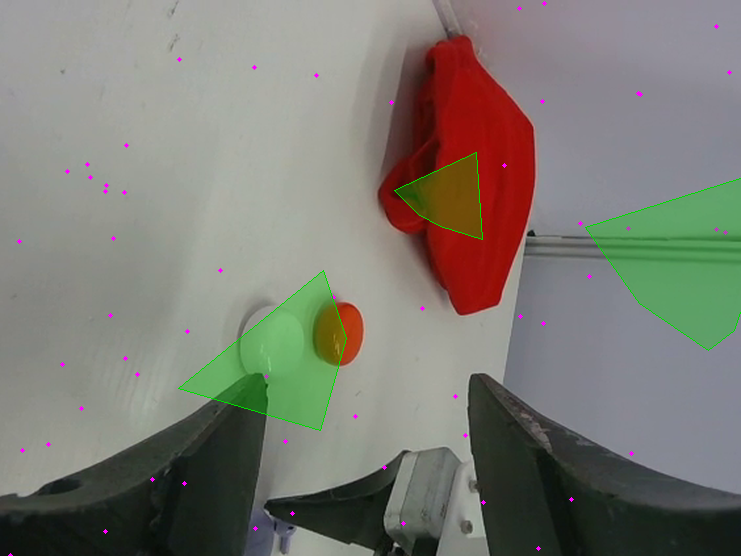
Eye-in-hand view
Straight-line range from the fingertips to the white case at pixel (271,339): 17.3 cm.
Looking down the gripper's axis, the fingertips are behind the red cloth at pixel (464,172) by 29.8 cm.
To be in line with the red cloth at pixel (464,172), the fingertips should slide 8.4 cm right.
